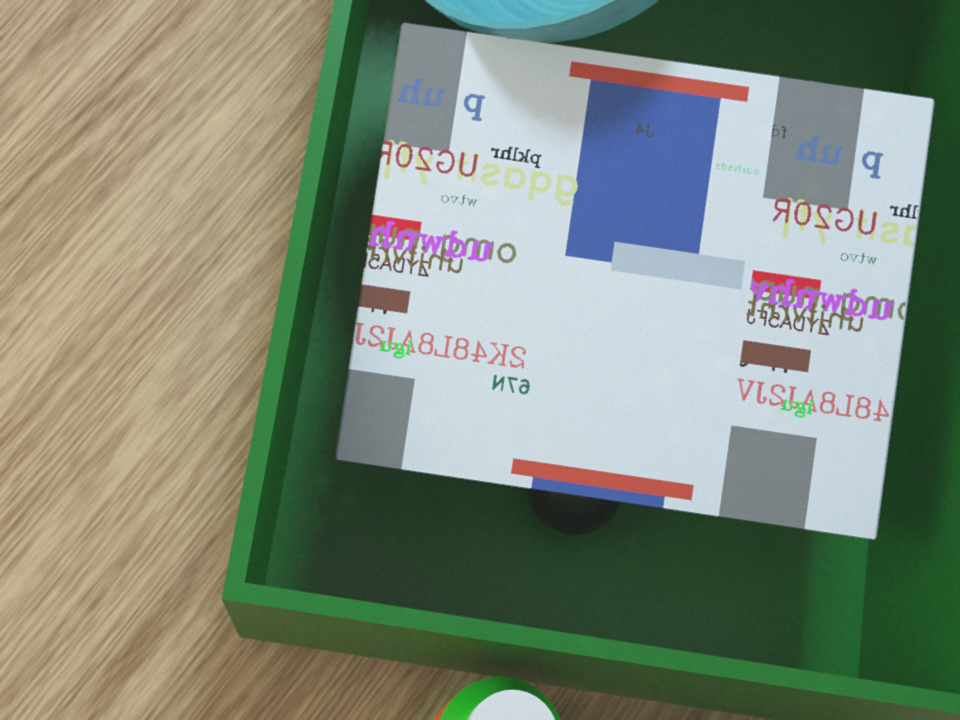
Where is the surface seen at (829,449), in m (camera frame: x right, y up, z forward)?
(0.126, -0.032, 0.585)

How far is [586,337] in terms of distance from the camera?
0.588m

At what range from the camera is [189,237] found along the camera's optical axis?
69.7 centimetres

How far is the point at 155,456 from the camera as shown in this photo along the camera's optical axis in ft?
2.199

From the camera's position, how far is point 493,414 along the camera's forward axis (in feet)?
1.925

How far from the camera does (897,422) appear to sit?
672 millimetres

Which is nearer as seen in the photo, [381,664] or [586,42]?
[381,664]

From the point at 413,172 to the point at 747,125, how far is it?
123 millimetres

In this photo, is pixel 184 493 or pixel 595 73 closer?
pixel 595 73

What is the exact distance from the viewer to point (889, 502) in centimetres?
66.6

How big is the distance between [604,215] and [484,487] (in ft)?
0.469

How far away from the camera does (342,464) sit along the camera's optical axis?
674 mm

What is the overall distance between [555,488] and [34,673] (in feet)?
0.741

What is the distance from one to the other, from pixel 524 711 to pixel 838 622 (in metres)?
0.193

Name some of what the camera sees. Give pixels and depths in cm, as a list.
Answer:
- box [636, 280]: 58.9 cm

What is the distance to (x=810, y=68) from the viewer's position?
2.439 ft

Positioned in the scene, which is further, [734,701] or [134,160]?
[134,160]

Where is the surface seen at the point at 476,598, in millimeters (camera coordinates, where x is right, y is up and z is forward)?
(-1, -98, 664)
